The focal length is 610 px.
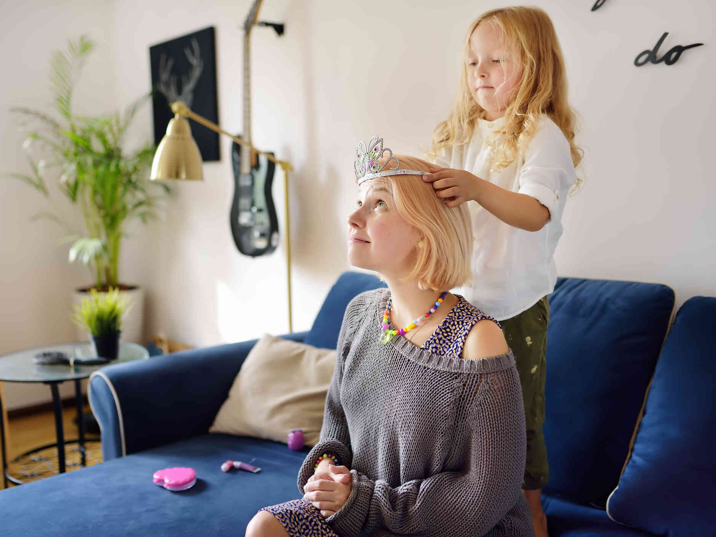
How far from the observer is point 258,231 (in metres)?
2.67

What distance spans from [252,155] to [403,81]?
752 mm

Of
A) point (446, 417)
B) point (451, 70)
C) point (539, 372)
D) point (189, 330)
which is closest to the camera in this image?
point (446, 417)

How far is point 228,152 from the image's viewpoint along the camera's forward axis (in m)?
2.93

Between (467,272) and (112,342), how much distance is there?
1.70m

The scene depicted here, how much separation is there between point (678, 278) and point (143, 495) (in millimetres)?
1490

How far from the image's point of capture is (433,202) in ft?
3.54

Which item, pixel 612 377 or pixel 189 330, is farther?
pixel 189 330

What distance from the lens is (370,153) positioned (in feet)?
3.72

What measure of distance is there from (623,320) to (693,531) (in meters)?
0.49

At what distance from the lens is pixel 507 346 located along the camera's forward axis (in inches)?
42.9

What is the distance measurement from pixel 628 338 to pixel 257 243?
5.36ft

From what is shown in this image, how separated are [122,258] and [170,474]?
2.35 m

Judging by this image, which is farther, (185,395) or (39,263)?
(39,263)

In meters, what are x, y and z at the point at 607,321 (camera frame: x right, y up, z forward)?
(0.62, -0.13, 1.55)

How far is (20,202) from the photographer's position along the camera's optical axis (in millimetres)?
3236

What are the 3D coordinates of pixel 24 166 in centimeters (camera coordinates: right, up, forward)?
(-178, 54, 324)

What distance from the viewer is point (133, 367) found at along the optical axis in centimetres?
191

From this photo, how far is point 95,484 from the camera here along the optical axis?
62.6 inches

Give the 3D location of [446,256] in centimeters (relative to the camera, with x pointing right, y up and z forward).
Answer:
(16, 2, 109)

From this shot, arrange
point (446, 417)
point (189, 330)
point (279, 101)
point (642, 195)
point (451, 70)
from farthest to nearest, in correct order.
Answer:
point (189, 330) → point (279, 101) → point (451, 70) → point (642, 195) → point (446, 417)

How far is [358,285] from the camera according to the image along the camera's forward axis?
7.10ft

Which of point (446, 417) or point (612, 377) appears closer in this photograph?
point (446, 417)
